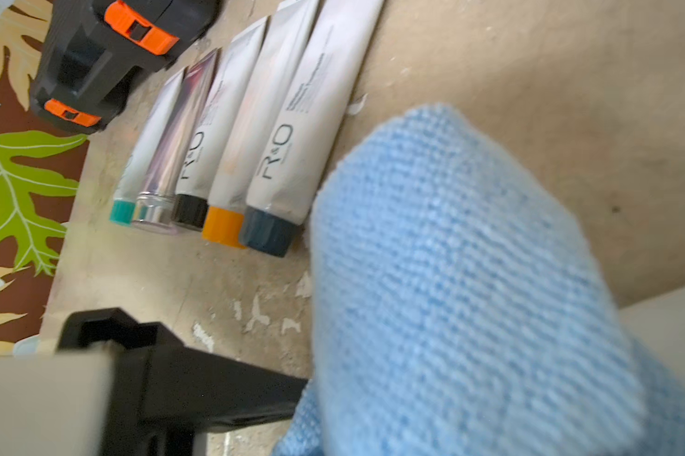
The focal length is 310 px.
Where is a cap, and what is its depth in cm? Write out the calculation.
Location: (267, 231)
Edges: (243, 224), (291, 241)
Span in the image = √((291 − 243)² + (241 − 224)²) = 51 px
Real span ≈ 2.6 cm
Distance = focal length × real span ÷ span in the image = 310 × 2.6 ÷ 51 = 15.8 cm
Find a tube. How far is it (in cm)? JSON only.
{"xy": [291, 164], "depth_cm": 15.8}
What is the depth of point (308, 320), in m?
0.167
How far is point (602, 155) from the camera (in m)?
0.103
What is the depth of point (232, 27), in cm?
28.1
